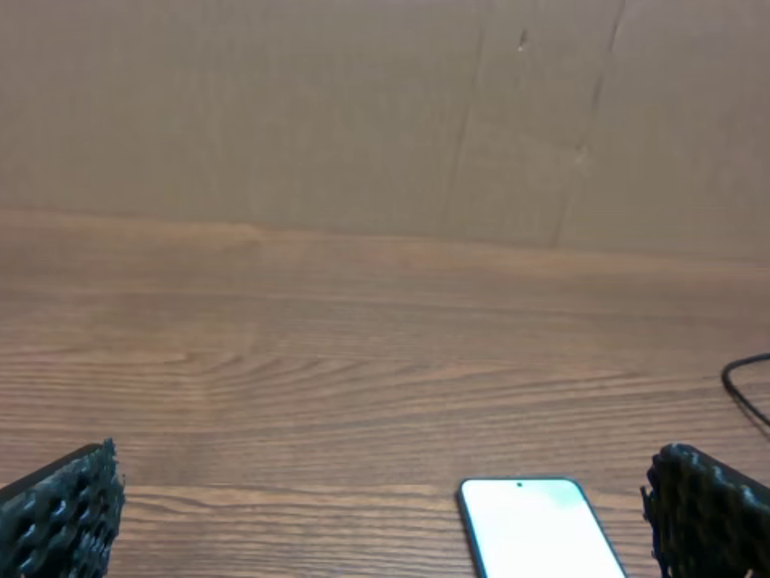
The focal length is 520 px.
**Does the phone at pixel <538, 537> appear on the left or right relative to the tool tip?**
Right

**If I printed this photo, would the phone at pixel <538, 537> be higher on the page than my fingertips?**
No

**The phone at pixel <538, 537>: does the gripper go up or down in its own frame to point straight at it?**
Down

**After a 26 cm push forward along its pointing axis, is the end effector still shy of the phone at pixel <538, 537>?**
No

